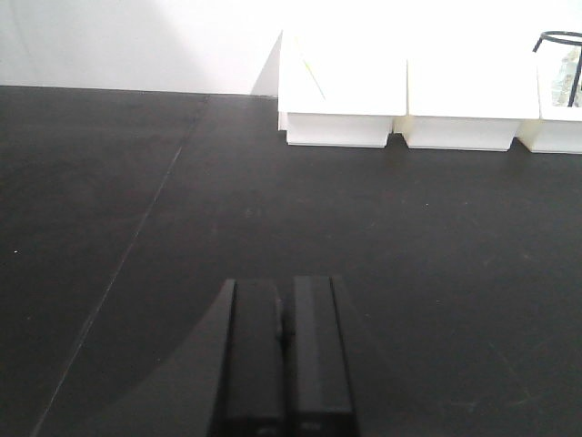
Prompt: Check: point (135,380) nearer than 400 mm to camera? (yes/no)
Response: Yes.

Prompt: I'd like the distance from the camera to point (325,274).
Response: Around 363 mm.

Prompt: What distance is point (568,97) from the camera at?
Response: Around 610 mm.

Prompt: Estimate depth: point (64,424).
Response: Around 248 mm.

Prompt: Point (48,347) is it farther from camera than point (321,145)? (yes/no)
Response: No.

